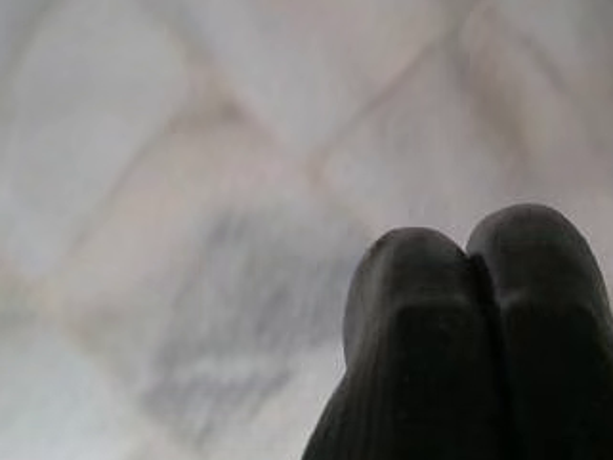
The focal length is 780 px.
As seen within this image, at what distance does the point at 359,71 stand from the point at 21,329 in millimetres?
386

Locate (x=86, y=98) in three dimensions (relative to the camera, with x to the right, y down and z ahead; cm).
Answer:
(-19.4, -11.9, 72.5)

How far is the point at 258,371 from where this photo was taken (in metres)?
0.690

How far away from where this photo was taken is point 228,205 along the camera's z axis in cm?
69.4

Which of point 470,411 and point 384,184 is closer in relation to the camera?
point 470,411

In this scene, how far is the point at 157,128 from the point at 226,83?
0.074 m

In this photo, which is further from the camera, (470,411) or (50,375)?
(50,375)

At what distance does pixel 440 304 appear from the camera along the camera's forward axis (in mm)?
72

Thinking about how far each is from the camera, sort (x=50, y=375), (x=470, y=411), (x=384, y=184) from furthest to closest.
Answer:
(x=50, y=375) > (x=384, y=184) > (x=470, y=411)

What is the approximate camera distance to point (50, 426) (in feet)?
2.423

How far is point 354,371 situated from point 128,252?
666 millimetres

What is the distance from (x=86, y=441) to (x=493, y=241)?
70.5 cm

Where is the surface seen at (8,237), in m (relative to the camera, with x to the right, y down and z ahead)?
(-0.268, 0.007, 0.745)

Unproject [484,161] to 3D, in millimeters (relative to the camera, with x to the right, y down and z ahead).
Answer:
(151, -58, 639)

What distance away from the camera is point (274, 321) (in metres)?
0.686

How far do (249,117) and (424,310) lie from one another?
0.628 meters

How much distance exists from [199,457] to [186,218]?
21.2cm

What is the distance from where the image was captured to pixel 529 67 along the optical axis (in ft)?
2.065

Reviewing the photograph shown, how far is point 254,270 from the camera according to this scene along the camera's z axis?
68.9 cm

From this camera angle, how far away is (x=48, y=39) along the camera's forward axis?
738 millimetres

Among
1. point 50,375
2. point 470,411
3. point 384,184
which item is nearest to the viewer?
point 470,411

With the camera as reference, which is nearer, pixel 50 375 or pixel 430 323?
pixel 430 323

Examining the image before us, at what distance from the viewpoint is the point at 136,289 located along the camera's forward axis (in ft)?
2.348
